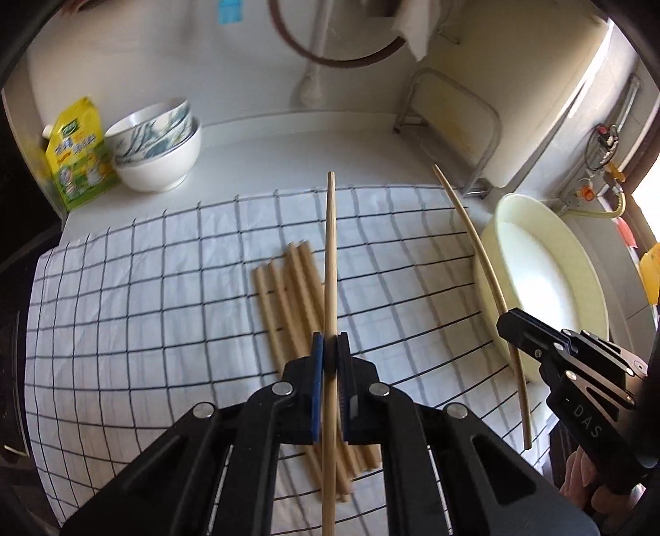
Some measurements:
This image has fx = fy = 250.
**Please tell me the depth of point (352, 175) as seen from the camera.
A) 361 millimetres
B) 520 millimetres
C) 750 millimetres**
A

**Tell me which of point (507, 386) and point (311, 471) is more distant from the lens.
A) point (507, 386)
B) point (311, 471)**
A

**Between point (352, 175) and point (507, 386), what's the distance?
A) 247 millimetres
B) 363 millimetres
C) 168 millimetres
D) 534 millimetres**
B

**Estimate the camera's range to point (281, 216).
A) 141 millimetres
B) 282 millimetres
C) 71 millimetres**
B

